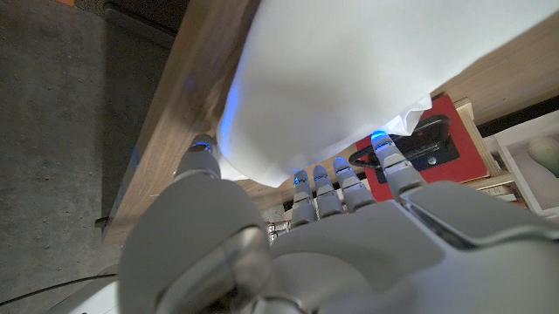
Prompt: Work out how far the spot at pixel x=82, y=117 is from the camera's viewpoint. (Unit: mm) Roughly is fine. Just the number.
Response: 591

Prompt: Of the two, the spot at pixel x=282, y=215 and the spot at pixel x=212, y=114, which is closest to the camera?
Response: spot at pixel x=212, y=114

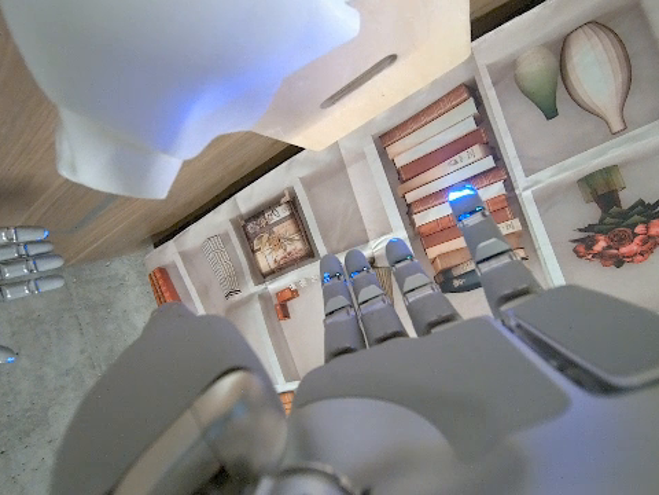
Prompt: Work out how far the spot at pixel x=533, y=197 is from the camera's viewpoint. (Unit: mm) Roughly is fine. Just the number.
Response: 420

Prompt: Of the two, the spot at pixel x=518, y=157 and the spot at pixel x=272, y=289, which is closest to the camera?
Response: spot at pixel x=518, y=157

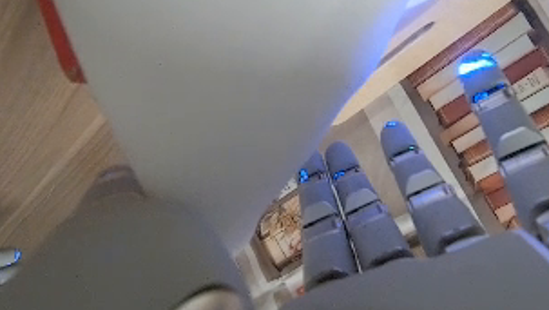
Prompt: Work out how far the spot at pixel x=33, y=15 is from the camera's viewpoint. (Unit: mm) Roughly is fine. Just the number.
Response: 229

